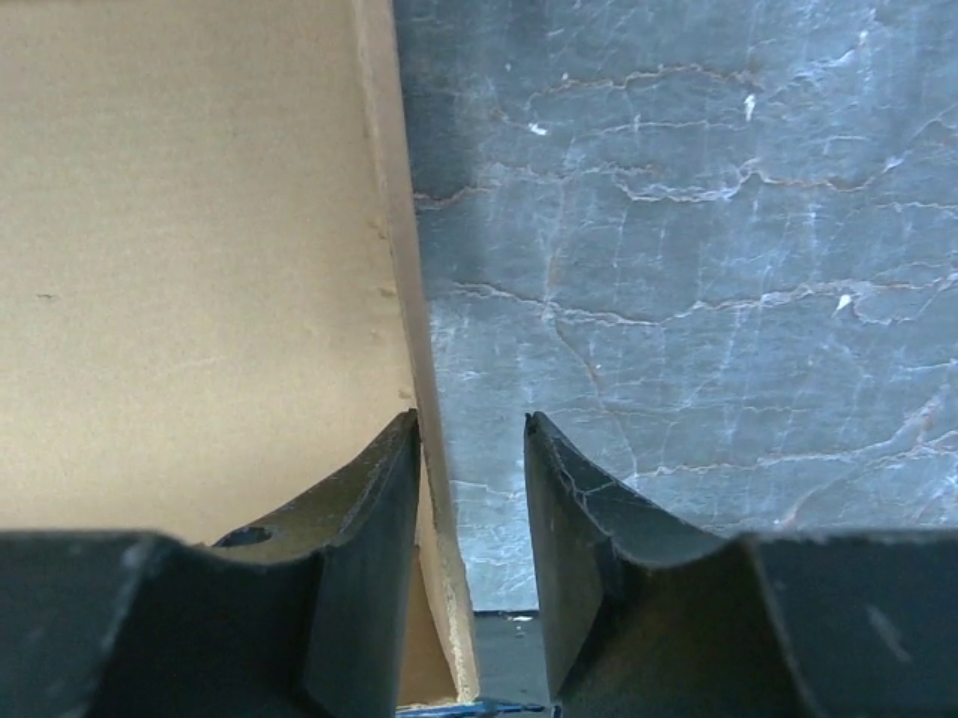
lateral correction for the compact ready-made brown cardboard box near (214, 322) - Left
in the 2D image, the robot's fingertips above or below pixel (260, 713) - Above
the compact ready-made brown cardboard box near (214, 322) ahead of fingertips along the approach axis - 30mm
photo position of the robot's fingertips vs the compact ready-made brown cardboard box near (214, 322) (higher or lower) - Lower
